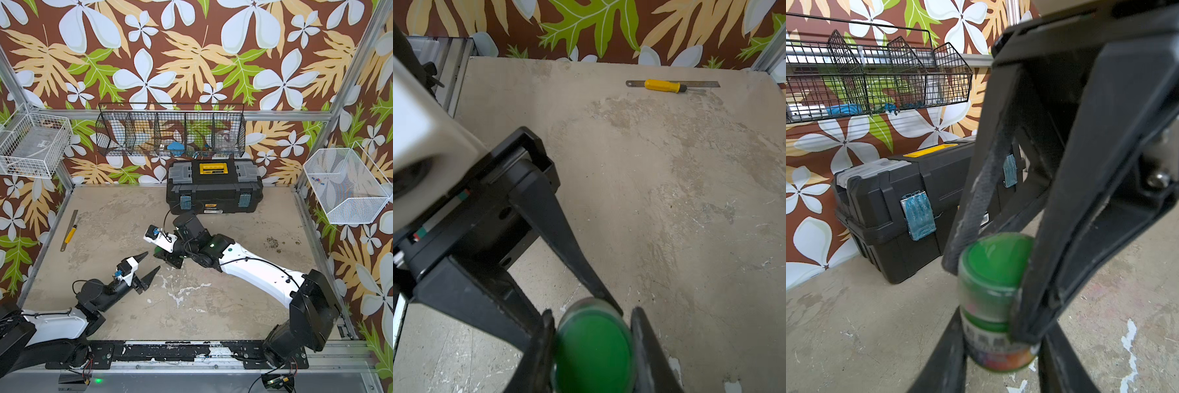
**Would you say the jar @ x=995, y=340 is less than 7 centimeters from the gripper's fingertips?**
Yes.

